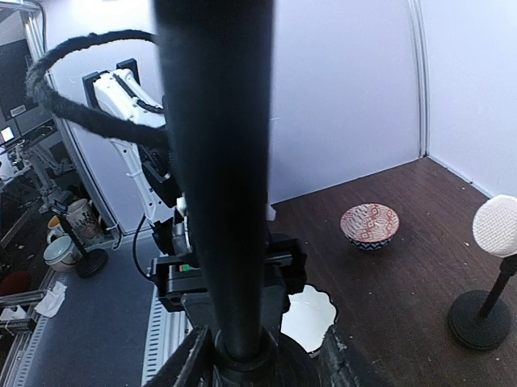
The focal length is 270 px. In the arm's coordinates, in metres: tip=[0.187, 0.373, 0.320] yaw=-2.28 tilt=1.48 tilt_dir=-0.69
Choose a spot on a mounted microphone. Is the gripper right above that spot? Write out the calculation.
Mounted microphone: pixel (478, 318)
Going straight down, the gripper lands: below the image
Offset right in the image ~ 0.274 m
Offset up in the image ~ 0.112 m
Image right, in the arm's axes = (cos(yaw), sin(yaw)) = (cos(-2.28), sin(-2.28)) = (-0.651, -0.759)
Image up, in the arm's axes = (-sin(yaw), cos(yaw)) = (0.759, -0.651)
Move = offset right * image right + offset up * image up = 0.274 * (-0.651, -0.759) + 0.112 * (0.759, -0.651) = (-0.093, -0.281) m
Target = tip + move = (0.187, 0.373) + (-0.093, -0.281) = (0.094, 0.092) m
Length of the move = sqrt((-0.093)**2 + (-0.281)**2) = 0.296 m
Lined up (within 0.02 m)? 0.296 >= 0.02, so no
